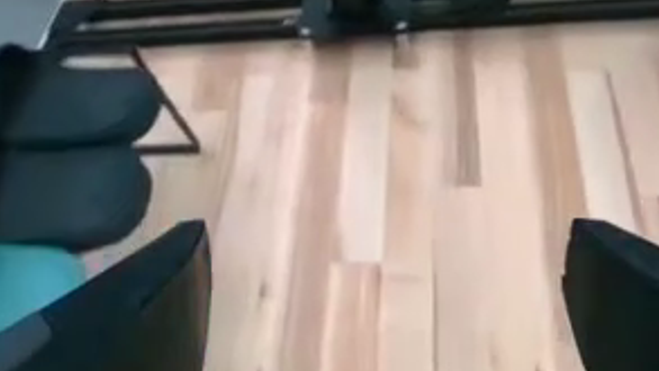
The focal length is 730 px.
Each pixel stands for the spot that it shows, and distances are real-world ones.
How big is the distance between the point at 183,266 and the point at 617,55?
748 millimetres

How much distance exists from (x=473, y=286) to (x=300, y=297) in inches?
5.78

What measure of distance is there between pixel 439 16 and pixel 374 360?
1.304 ft

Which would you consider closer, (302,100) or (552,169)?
(552,169)

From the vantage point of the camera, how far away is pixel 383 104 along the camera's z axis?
29.85 inches

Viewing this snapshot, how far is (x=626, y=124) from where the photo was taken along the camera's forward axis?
0.69 meters

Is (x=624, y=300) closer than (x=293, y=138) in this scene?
Yes

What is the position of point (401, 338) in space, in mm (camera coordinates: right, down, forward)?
(58, 122, 599)

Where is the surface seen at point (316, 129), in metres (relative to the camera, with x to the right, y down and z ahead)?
(-0.014, -0.059, 0.750)

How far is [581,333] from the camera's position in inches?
4.02

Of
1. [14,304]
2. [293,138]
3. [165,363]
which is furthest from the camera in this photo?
[293,138]

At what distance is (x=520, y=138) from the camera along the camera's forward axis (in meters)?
0.70

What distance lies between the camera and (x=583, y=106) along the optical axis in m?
0.71

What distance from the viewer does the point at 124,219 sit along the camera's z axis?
495 mm

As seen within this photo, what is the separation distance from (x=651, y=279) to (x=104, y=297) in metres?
0.06

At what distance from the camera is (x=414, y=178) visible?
0.69m

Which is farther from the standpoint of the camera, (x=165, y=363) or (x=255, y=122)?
(x=255, y=122)

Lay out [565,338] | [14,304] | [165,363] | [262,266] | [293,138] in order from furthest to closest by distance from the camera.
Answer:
[293,138]
[262,266]
[565,338]
[14,304]
[165,363]

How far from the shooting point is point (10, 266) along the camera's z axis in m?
0.47

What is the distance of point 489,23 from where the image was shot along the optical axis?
801 millimetres

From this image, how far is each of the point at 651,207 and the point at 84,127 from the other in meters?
0.48

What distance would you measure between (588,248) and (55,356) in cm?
6.9

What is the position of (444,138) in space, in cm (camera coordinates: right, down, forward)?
(11.3, -4.7, 71.8)
